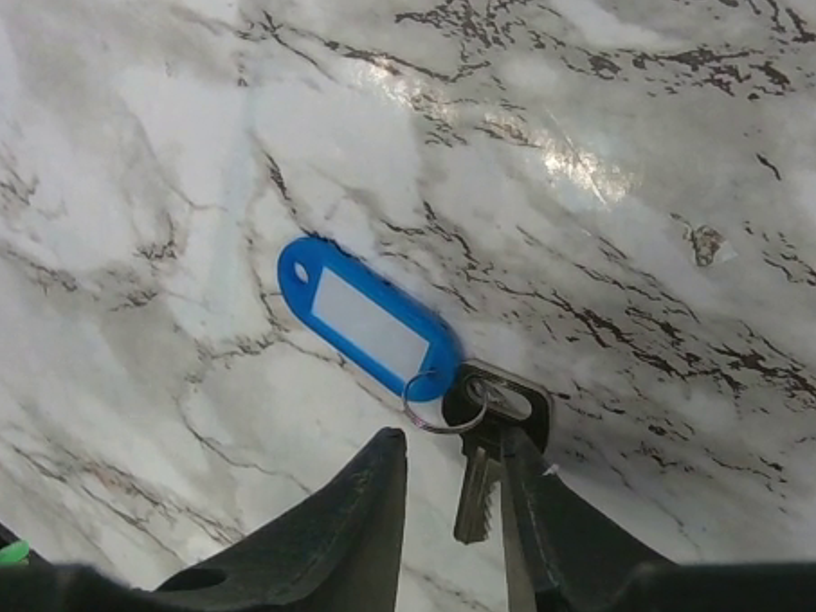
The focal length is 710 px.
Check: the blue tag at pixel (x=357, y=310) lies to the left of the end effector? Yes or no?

Yes.

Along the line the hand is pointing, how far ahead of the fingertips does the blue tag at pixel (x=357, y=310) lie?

1.1 in.

